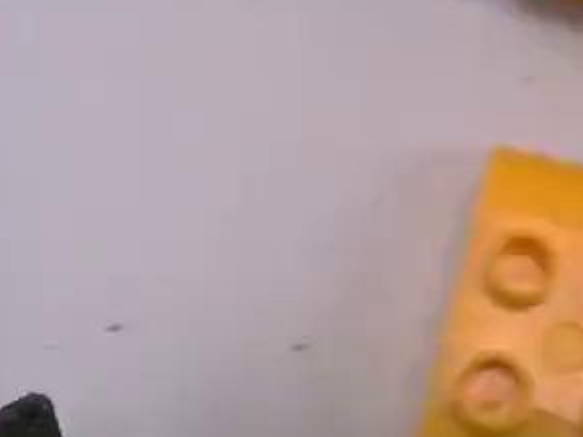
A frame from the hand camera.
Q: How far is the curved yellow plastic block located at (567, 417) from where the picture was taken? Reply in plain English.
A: It's about 9.3 centimetres away.
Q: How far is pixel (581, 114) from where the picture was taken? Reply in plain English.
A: It's about 12.8 centimetres away.
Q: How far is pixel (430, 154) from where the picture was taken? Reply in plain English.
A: It's about 13.1 centimetres away.
